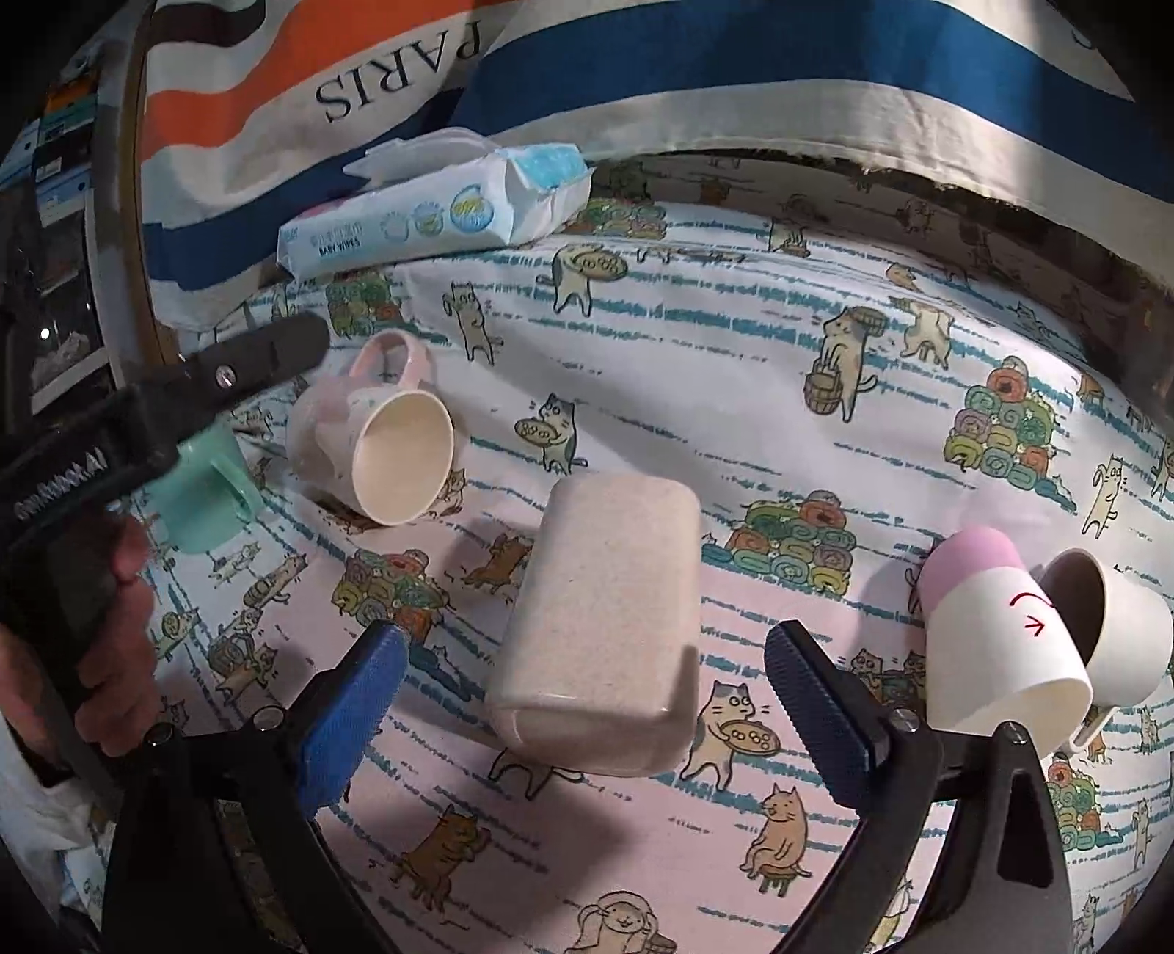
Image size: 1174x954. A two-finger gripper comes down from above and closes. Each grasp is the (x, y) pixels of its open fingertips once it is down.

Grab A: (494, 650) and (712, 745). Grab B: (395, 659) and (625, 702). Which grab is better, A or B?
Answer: A

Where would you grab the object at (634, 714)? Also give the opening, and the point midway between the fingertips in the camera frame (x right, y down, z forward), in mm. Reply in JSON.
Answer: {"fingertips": [[501, 608], [721, 631]], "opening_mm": 85, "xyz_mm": [8, 48, 164]}

